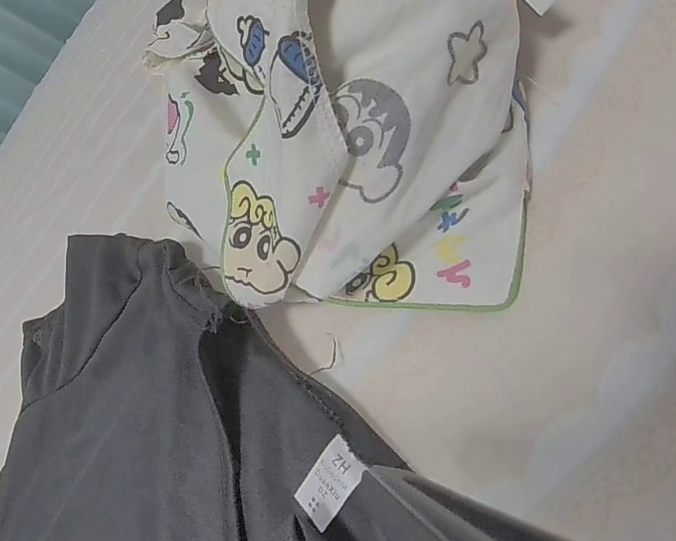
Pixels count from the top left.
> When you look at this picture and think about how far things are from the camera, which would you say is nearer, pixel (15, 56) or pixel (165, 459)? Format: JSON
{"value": "pixel (165, 459)"}
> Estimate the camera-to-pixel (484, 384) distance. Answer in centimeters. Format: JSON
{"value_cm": 15.8}
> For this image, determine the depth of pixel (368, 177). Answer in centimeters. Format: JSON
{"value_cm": 15.1}
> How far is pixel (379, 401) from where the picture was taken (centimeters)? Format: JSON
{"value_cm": 17.4}
